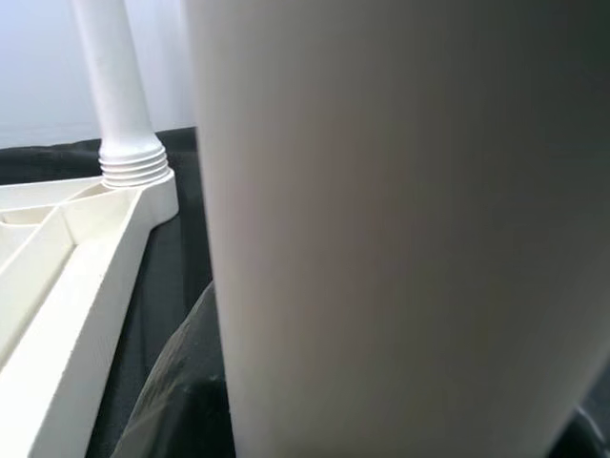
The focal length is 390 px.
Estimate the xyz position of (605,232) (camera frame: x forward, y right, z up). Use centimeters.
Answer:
(4.7, 3.7, -0.1)

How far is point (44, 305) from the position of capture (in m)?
0.23

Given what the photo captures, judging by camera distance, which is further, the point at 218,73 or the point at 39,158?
the point at 39,158

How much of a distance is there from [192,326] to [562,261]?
6.0 centimetres

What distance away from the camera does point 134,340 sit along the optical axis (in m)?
0.22

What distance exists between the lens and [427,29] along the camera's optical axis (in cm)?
4.0

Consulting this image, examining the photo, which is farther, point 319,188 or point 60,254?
point 60,254

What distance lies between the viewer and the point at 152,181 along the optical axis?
1.051 ft

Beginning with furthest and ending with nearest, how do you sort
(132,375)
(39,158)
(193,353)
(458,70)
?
(39,158), (132,375), (193,353), (458,70)

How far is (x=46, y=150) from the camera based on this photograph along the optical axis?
482mm

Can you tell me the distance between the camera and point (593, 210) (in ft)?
0.15

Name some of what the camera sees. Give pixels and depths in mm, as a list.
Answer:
- loose leg (401, 239): 50 mm

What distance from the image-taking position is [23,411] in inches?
6.38

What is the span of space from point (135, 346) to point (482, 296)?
0.21 m

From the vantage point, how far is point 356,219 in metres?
0.05

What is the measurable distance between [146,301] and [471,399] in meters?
0.23

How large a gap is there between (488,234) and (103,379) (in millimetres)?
202

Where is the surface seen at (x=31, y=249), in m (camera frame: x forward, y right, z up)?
(0.260, -0.184, -0.017)
